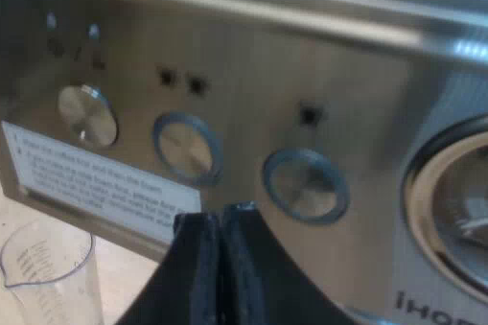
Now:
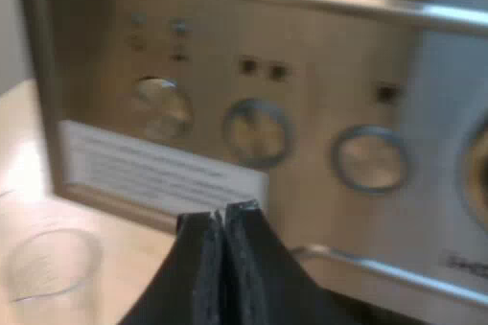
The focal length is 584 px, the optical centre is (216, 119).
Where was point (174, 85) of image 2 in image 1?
[98, 94]
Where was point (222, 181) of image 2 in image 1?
[159, 196]
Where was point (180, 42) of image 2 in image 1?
[98, 49]
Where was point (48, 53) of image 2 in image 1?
out of view
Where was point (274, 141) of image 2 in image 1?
[202, 158]
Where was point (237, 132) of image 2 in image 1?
[166, 147]
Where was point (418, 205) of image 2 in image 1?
[356, 236]
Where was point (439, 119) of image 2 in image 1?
[370, 146]
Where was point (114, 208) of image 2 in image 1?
[61, 214]
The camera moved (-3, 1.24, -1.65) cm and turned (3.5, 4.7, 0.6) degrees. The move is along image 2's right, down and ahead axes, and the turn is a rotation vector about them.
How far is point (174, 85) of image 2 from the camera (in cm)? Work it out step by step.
In image 1: (98, 94)
Lens distortion: small
Without the rotation = (98, 94) rotated by (-3.5, -4.7, -0.6) degrees = (47, 131)
Shift in x = 47 - 174 = -127 px
Pixels from centre = 47 - 216 = -169 px
Depth = (focal length × move right - pixels from centre × move ahead) / shift = (584 × (-3) - (-169) × (-1.65)) / (-127) = (-1752 - 278.85) / (-127) = -2030.85 / (-127) = 16.0 cm
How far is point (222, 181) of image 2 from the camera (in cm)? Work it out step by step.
In image 1: (159, 196)
Lens distortion: small
Without the rotation = (159, 196) rotated by (-3.5, -4.7, -0.6) degrees = (110, 235)
Shift in x = 110 - 222 = -112 px
Pixels from centre = 110 - 216 = -106 px
Depth = (focal length × move right - pixels from centre × move ahead) / shift = (584 × (-3) - (-106) × (-1.65)) / (-112) = (-1752 - 174.9) / (-112) = -1926.9 / (-112) = 17.2 cm
